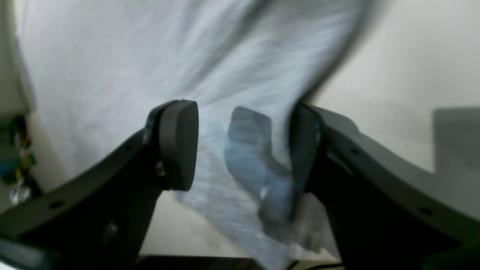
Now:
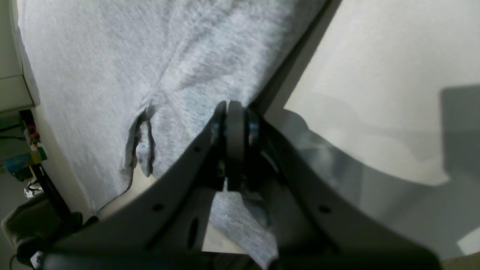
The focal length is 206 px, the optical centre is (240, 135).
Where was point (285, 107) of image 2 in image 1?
moved
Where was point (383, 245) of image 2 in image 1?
on the gripper
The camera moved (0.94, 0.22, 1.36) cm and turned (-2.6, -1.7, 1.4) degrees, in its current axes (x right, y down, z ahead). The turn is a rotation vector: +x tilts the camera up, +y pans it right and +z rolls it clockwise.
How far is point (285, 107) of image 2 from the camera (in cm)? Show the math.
Same point in image 1: it moved, so can't triangulate
Estimated depth ≈ 10.9 cm
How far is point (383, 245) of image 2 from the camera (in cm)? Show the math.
Same point in image 1: it moves with the camera, so can't triangulate
Estimated depth ≈ 4.7 cm
